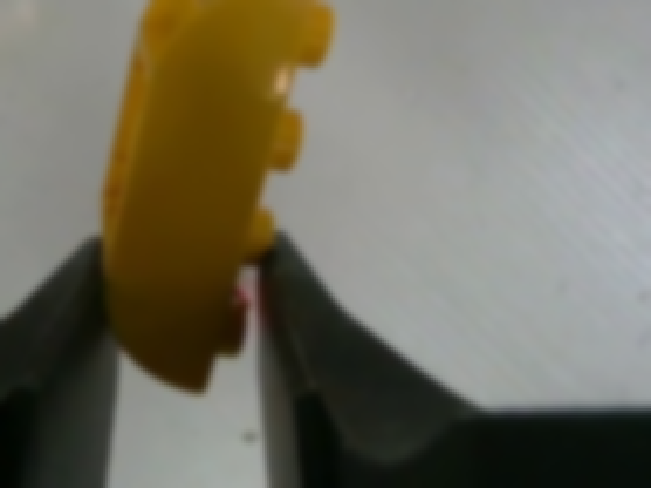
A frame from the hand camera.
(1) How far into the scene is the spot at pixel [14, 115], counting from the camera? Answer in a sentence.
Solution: The spot at pixel [14, 115] appears at a camera distance of 0.328 m.
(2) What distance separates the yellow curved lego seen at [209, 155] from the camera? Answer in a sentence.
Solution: The scene depth at the yellow curved lego seen at [209, 155] is 0.117 m.
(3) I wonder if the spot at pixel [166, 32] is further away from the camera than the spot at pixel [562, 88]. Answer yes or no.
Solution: No
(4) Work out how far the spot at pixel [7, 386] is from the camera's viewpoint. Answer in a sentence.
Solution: The camera is separated from the spot at pixel [7, 386] by 0.083 m.
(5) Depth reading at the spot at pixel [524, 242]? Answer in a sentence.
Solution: Relative to the camera, the spot at pixel [524, 242] sits at a depth of 0.310 m.
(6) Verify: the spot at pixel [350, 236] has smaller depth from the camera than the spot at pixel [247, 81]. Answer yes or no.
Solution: No
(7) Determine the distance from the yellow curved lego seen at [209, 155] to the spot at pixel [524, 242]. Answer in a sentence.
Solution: The distance of the yellow curved lego seen at [209, 155] from the spot at pixel [524, 242] is about 0.210 m.
